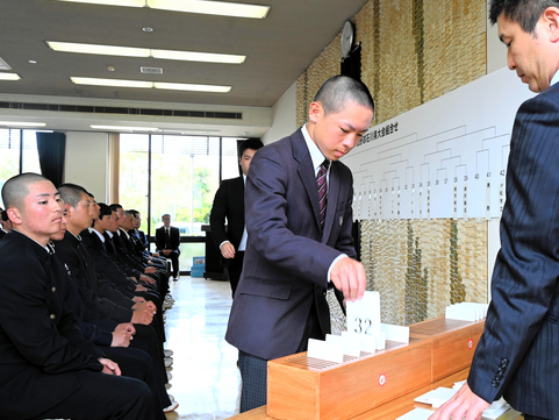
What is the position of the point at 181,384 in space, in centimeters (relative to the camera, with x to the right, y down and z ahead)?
(-77, 138, 418)

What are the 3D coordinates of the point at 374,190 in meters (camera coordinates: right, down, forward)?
(0.93, -0.19, 5.02)

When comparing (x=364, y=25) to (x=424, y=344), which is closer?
(x=424, y=344)

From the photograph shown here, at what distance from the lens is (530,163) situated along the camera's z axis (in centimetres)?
88

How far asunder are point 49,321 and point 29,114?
8713 millimetres

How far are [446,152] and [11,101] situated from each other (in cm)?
872

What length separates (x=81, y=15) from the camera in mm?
5890

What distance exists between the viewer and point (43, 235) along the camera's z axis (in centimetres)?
259

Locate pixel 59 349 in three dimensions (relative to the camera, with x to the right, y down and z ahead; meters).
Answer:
(-0.90, 0.57, 2.20)

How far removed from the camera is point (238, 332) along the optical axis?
1578 mm

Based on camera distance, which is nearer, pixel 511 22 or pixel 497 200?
pixel 511 22

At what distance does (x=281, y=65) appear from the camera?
25.1 feet

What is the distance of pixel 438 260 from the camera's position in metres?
3.76

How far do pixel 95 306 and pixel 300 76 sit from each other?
5.55 meters

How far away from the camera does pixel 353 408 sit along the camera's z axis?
126cm

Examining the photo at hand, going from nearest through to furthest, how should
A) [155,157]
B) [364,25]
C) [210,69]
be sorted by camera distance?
[364,25]
[210,69]
[155,157]

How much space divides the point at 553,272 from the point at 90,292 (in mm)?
3270

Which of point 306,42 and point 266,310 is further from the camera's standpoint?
point 306,42

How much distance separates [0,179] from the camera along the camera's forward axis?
11850mm

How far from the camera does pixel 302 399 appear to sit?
1196 millimetres

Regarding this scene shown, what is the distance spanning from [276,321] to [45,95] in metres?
9.53

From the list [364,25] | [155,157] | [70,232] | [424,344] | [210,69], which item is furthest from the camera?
[155,157]

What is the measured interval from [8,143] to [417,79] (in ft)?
33.6
